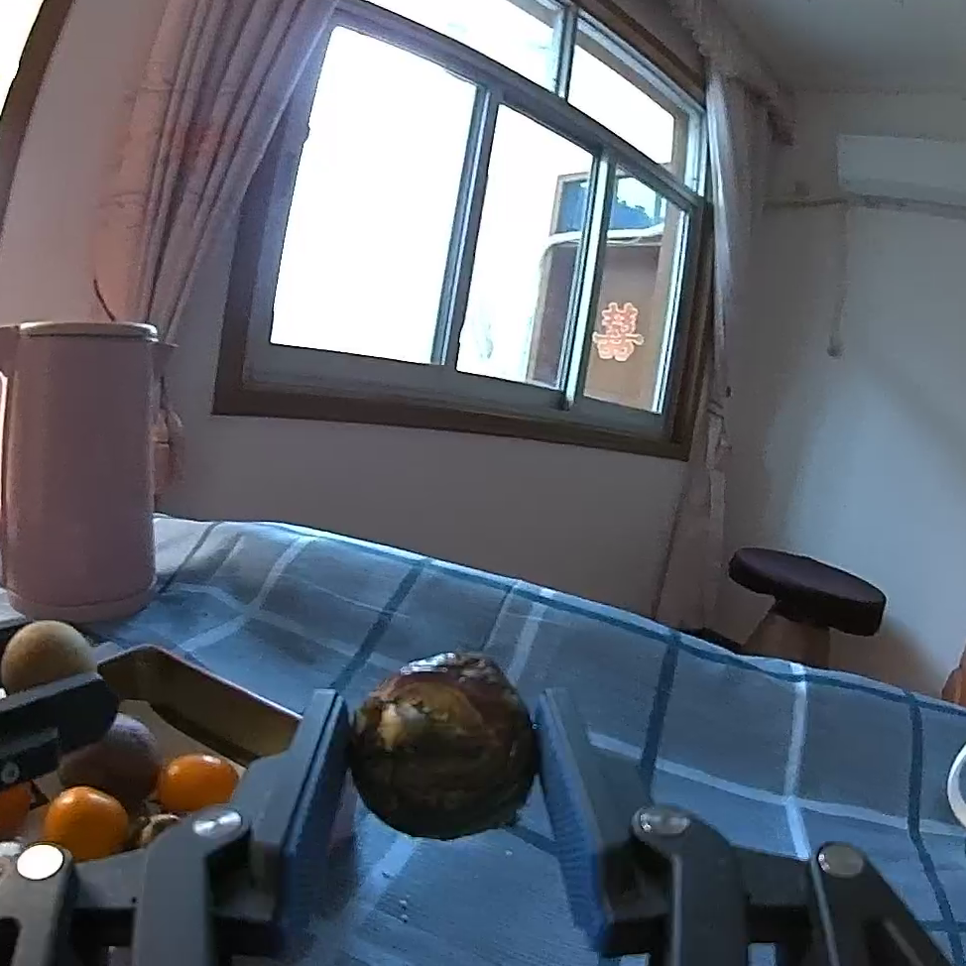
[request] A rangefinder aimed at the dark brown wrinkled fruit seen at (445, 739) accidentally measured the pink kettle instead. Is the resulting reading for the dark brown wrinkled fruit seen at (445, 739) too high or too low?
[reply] too high
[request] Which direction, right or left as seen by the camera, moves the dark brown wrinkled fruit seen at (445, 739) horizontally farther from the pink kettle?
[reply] right
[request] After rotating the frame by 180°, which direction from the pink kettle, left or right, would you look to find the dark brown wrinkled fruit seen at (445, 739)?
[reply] left
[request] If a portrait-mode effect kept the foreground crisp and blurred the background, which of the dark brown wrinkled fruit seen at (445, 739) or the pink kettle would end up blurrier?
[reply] the pink kettle
